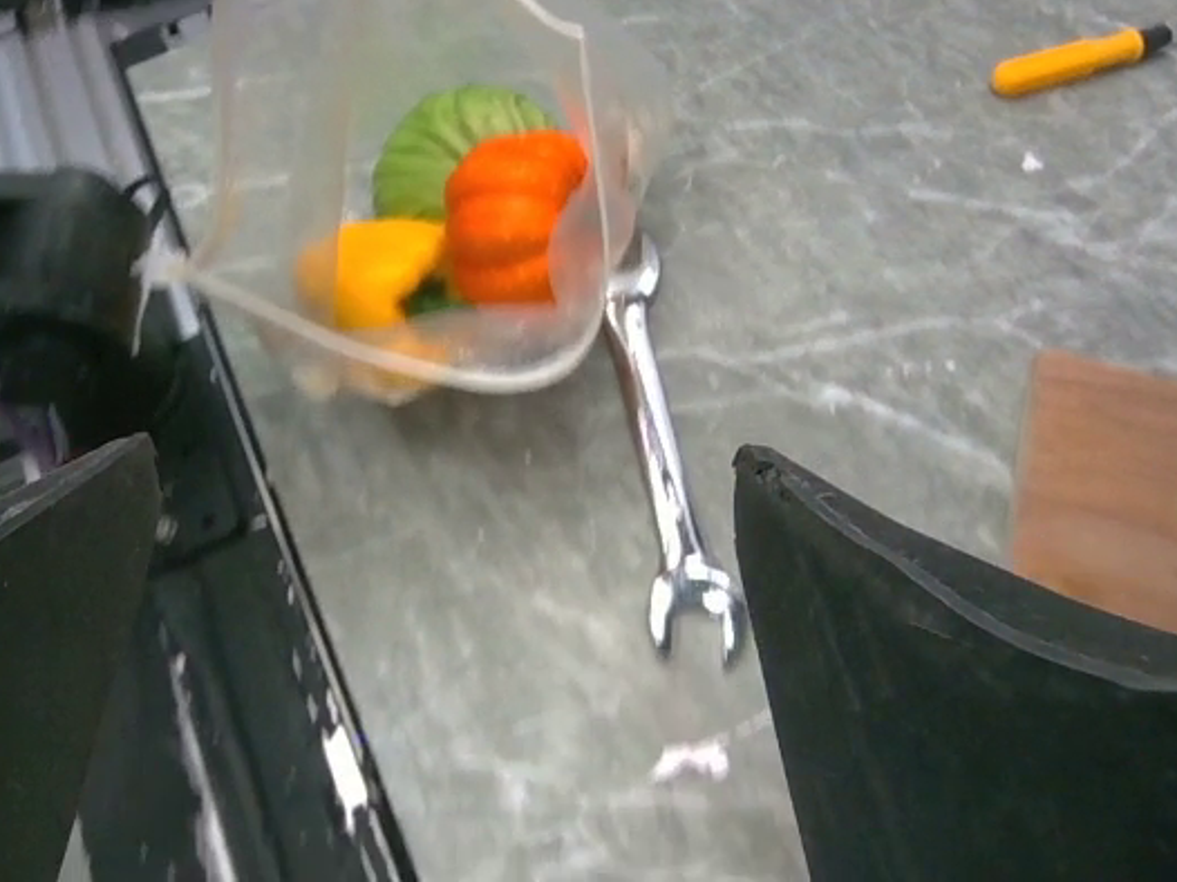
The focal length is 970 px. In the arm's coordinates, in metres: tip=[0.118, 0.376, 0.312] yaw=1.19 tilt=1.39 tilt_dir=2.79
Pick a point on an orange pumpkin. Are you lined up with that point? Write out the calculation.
Orange pumpkin: pixel (515, 182)
Going straight down, the gripper lands at: (552, 734)
Gap right in the image ≈ -0.002 m
Gap up in the image ≈ 0.198 m
Image right, in the arm's axes = (cos(yaw), sin(yaw)) = (cos(1.19), sin(1.19)) = (0.372, 0.928)
Image up, in the arm's axes = (-sin(yaw), cos(yaw)) = (-0.928, 0.372)
Move = gap right * image right + gap up * image up = -0.002 * (0.372, 0.928) + 0.198 * (-0.928, 0.372) = (-0.184, 0.072) m
Target = tip + move = (0.118, 0.376) + (-0.184, 0.072) = (-0.066, 0.448) m
Distance to move = sqrt((-0.184)^2 + 0.072^2) = 0.198 m
Lined up (within 0.02 m)? 0.198 >= 0.02, so no
